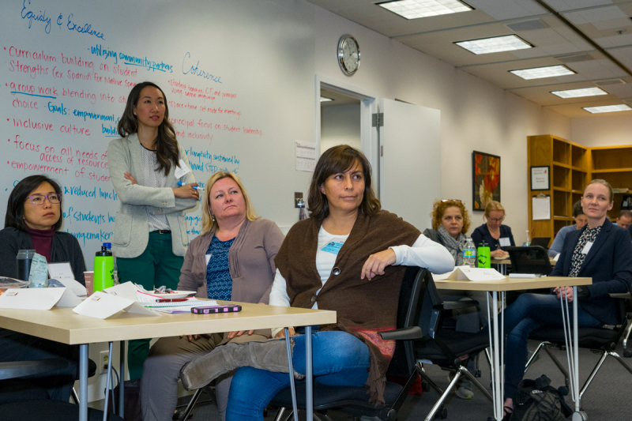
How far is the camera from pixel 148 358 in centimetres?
240

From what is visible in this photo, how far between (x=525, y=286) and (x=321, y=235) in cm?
100

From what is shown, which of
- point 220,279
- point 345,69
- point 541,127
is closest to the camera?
point 220,279

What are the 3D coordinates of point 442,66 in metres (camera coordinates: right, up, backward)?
(1.47, 1.67, -7.18)

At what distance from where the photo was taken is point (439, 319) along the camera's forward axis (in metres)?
2.17

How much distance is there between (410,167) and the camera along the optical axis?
6223mm

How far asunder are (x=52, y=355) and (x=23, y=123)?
1634 millimetres

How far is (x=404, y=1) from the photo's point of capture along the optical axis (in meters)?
5.20

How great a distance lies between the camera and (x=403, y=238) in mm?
2102

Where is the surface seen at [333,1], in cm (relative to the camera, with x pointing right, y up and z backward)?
(15, 176, -521)

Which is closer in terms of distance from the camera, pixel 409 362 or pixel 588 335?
pixel 409 362

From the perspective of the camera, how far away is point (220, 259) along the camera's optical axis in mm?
2695

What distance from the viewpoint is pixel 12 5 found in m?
3.22

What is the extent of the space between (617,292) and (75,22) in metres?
3.32

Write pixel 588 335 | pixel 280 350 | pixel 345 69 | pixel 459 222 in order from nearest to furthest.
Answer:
pixel 280 350 < pixel 588 335 < pixel 459 222 < pixel 345 69

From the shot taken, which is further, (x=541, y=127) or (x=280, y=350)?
(x=541, y=127)

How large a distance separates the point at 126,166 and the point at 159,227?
380 millimetres

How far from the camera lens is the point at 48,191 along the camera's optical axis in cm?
287

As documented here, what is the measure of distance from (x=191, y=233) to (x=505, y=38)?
391cm

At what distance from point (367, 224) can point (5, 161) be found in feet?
6.83

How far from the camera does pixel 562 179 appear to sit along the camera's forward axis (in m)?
10.0

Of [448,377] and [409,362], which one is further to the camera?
[448,377]

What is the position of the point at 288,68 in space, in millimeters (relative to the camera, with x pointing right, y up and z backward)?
(-223, 1165, -5059)
